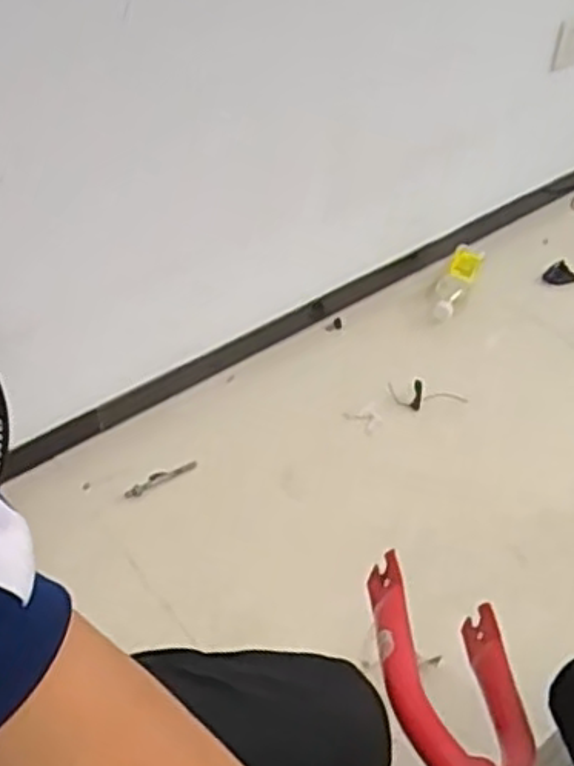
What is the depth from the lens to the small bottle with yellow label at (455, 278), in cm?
148.5
